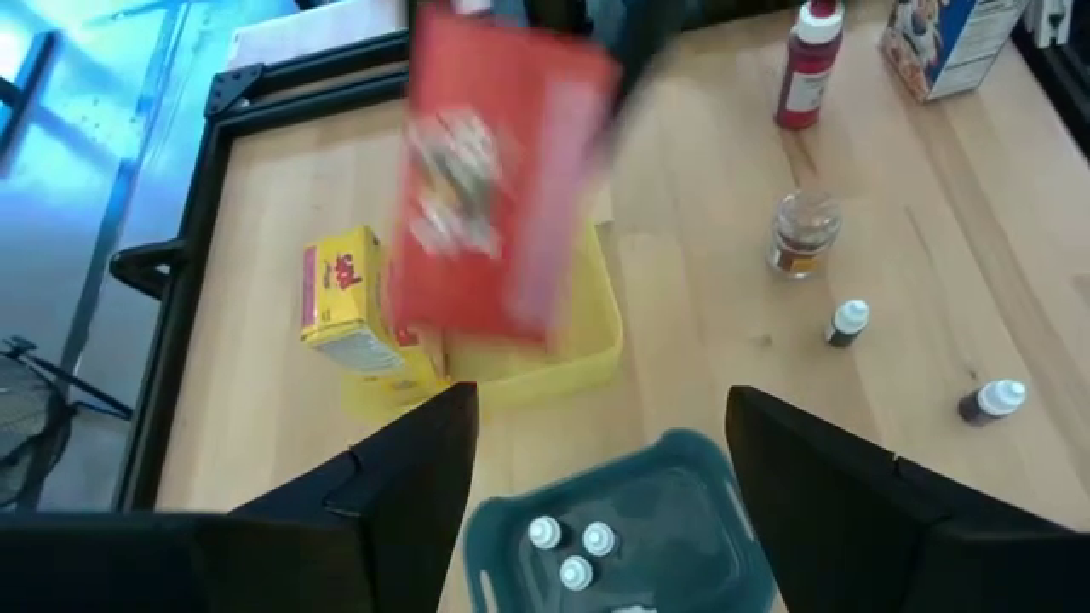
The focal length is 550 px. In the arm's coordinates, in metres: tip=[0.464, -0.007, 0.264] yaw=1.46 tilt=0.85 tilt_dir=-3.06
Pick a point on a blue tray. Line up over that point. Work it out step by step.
Blue tray: at (687, 567)
Spot straight below the gripper: (658, 538)
Gap right in the image ≈ 0.015 m
Gap up in the image ≈ -0.016 m
Image right, in the arm's axes = (cos(yaw), sin(yaw)) = (cos(1.46), sin(1.46)) = (0.111, 0.994)
Image up, in the arm's axes = (-sin(yaw), cos(yaw)) = (-0.994, 0.111)
Move = gap right · image right + gap up · image up = 0.015 · (0.111, 0.994) + (-0.016) · (-0.994, 0.111) = (0.018, 0.013) m
Target = tip + move = (0.464, -0.007) + (0.018, 0.013) = (0.482, 0.006) m
Distance to move = √(0.018² + 0.013²) = 0.022 m
Lined up before moving (within 0.02 m)? 0.022 ≥ 0.02, so no
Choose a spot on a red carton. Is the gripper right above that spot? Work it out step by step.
Red carton: at (513, 84)
Spot straight below the gripper: (658, 538)
Gap right in the image ≈ -0.013 m
Gap up in the image ≈ 0.066 m
Image right, in the arm's axes = (cos(yaw), sin(yaw)) = (cos(1.46), sin(1.46)) = (0.111, 0.994)
Image up, in the arm's axes = (-sin(yaw), cos(yaw)) = (-0.994, 0.111)
Move = gap right · image right + gap up · image up = -0.013 · (0.111, 0.994) + 0.066 · (-0.994, 0.111) = (-0.067, -0.006) m
Target = tip + move = (0.464, -0.007) + (-0.067, -0.006) = (0.397, -0.013) m
Distance to move = √((-0.067)² + (-0.006)²) = 0.067 m
Lined up (within 0.02 m)? 0.067 ≥ 0.02, so no
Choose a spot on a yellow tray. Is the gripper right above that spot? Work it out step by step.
Yellow tray: at (542, 372)
Spot straight below the gripper: (658, 538)
Gap right in the image ≈ -0.059 m
Gap up in the image ≈ 0.089 m
Image right, in the arm's axes = (cos(yaw), sin(yaw)) = (cos(1.46), sin(1.46)) = (0.111, 0.994)
Image up, in the arm's axes = (-sin(yaw), cos(yaw)) = (-0.994, 0.111)
Move = gap right · image right + gap up · image up = -0.059 · (0.111, 0.994) + 0.089 · (-0.994, 0.111) = (-0.095, -0.049) m
Target = tip + move = (0.464, -0.007) + (-0.095, -0.049) = (0.369, -0.056) m
Distance to move = √((-0.095)² + (-0.049)²) = 0.107 m
Lined up (within 0.02 m)? 0.107 ≥ 0.02, so no
